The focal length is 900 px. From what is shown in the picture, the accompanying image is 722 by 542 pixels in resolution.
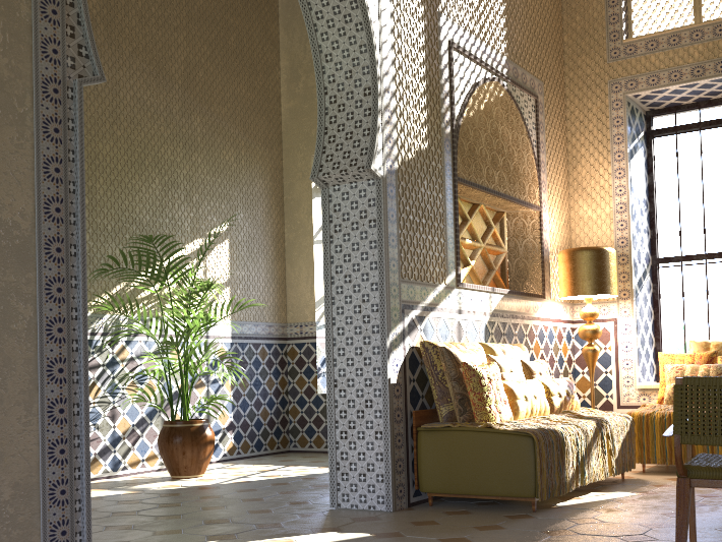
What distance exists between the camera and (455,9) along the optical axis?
1012 centimetres

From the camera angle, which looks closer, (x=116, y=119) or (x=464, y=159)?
(x=464, y=159)

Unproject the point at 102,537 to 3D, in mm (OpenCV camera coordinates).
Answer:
(-2134, 2195, 7332)

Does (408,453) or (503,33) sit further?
(503,33)

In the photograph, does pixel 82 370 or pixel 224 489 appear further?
pixel 224 489

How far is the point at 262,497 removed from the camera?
9439 mm

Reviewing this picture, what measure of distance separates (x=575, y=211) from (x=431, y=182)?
4.01 m

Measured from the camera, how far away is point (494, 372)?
8629mm

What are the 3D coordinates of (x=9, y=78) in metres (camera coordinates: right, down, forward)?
(-1.98, -1.08, 5.24)

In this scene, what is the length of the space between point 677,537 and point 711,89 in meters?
8.45

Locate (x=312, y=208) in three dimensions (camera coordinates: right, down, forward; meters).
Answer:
(-0.80, -1.03, 15.19)

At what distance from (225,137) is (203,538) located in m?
8.50

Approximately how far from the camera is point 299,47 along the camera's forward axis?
1561cm

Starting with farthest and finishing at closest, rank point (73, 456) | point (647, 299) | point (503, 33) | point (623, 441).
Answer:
point (647, 299) → point (503, 33) → point (623, 441) → point (73, 456)

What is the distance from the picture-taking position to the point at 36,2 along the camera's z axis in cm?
544

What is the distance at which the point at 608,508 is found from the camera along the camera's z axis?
7.91 metres

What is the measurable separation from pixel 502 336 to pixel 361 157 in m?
3.18

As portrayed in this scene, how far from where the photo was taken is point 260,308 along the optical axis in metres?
14.8

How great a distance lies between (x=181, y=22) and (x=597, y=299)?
7368 mm

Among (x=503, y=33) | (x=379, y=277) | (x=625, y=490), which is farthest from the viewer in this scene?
(x=503, y=33)

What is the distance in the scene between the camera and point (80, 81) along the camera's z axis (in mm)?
5610

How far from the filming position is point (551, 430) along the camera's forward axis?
8.15m

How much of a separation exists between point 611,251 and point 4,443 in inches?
329
